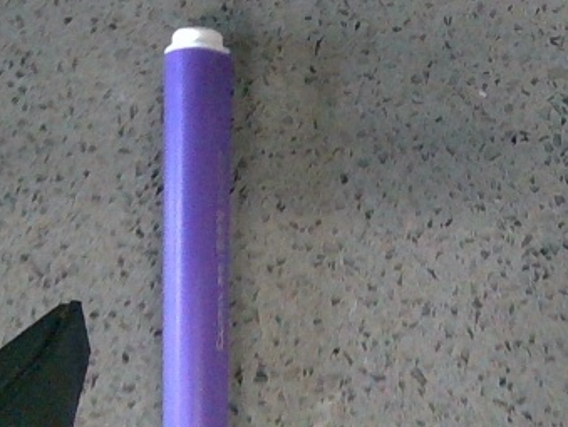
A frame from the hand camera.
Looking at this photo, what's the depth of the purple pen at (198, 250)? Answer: 15.2 centimetres
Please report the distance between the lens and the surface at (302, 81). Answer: 16.4 centimetres
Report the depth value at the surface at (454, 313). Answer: 16.5 centimetres
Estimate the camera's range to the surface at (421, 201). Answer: 16.5 centimetres
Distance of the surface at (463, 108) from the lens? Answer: 16.5 centimetres
